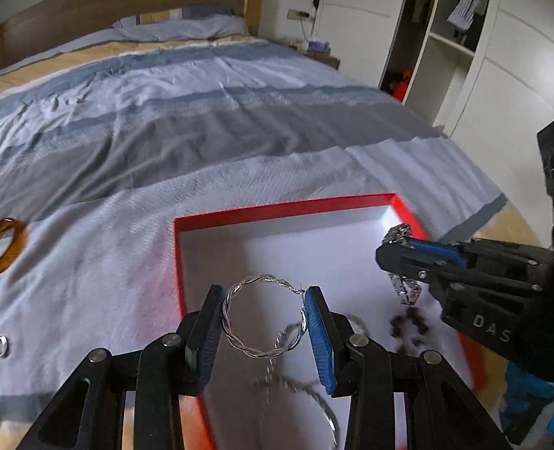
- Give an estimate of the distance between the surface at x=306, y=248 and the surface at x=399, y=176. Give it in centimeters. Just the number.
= 19.8
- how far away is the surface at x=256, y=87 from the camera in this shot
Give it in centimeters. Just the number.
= 47.7
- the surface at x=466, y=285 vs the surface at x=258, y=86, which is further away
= surface at x=258, y=86
